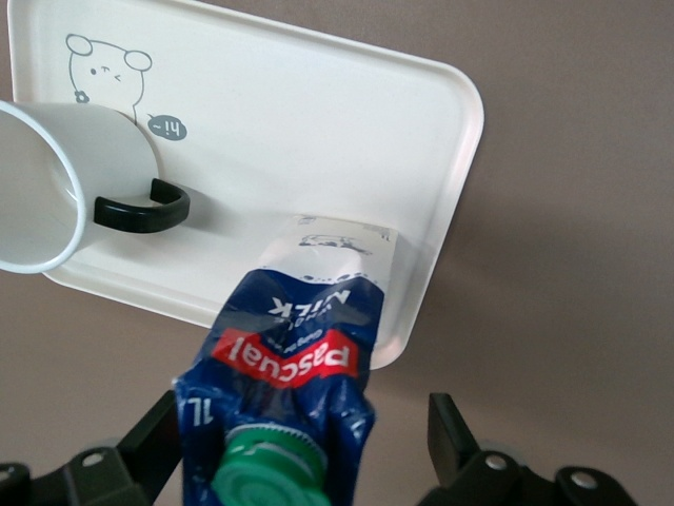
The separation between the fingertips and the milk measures 1.3 inches.
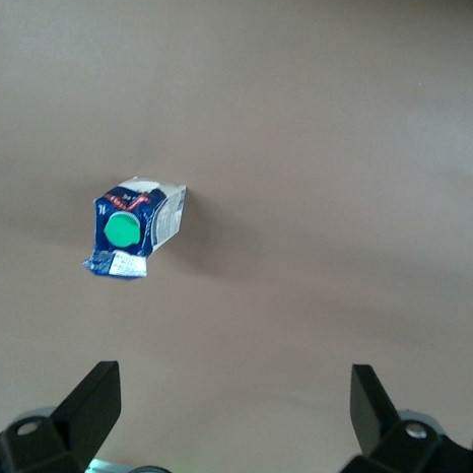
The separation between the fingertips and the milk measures 10.0 inches.
